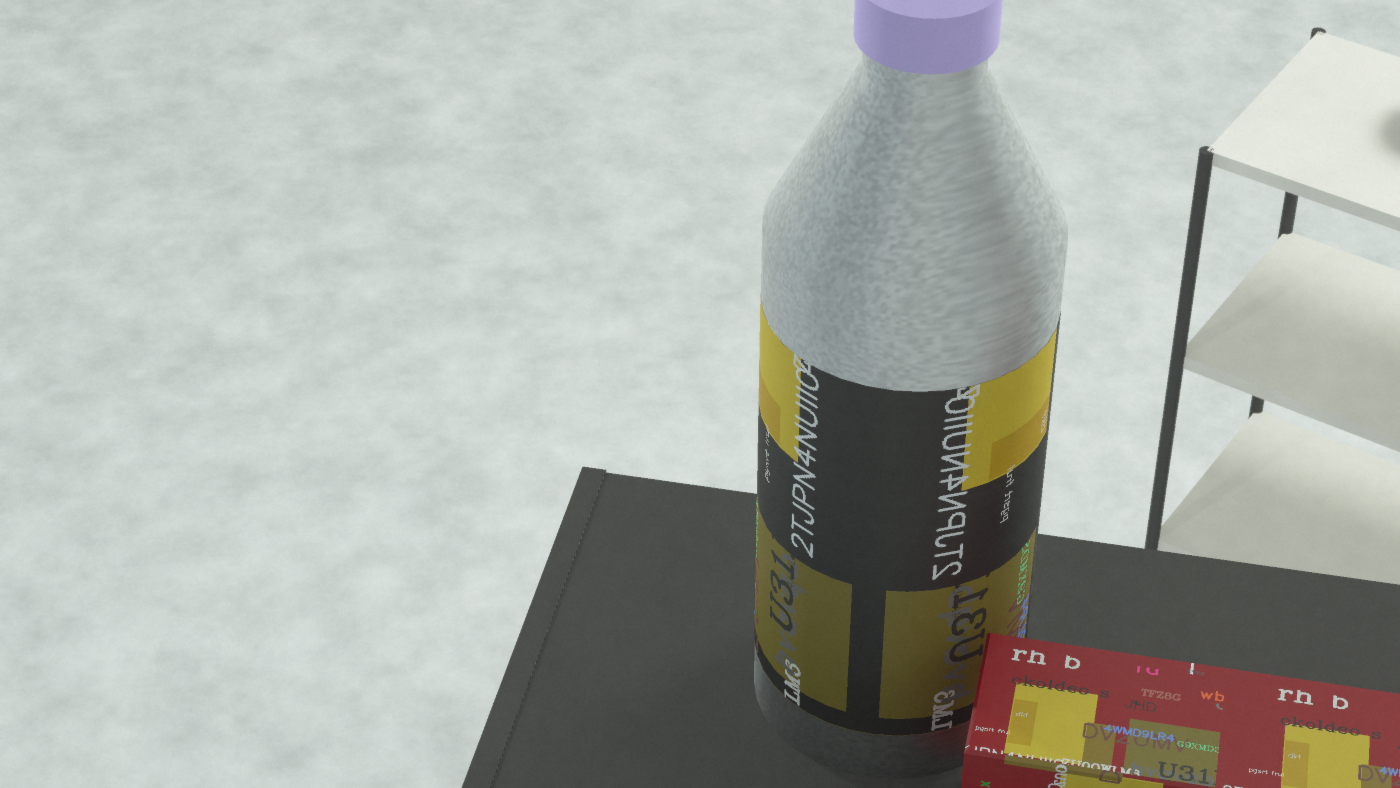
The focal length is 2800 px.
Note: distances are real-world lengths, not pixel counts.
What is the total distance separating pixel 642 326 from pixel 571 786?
2.353 m

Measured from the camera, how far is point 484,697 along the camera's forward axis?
8.467 feet

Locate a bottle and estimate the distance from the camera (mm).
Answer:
[902, 396], 591 mm

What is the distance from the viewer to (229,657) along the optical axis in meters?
2.621

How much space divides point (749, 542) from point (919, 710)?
0.094 metres

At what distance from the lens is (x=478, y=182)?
10.560ft

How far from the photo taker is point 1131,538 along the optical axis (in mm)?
2749

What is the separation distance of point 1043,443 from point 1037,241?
0.059 m

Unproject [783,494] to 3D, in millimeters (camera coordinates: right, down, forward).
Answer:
(19, 23, 628)

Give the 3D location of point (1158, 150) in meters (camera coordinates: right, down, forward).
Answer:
(0.536, -0.285, 3.270)

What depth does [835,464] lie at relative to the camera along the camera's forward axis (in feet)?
1.998

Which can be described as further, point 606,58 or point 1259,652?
point 606,58

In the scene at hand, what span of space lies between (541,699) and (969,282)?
0.175 metres

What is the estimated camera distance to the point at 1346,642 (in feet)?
2.303

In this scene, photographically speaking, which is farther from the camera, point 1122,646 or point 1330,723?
point 1122,646

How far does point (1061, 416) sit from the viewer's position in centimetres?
289.4

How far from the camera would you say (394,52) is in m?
3.433

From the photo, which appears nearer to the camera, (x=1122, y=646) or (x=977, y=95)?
(x=977, y=95)
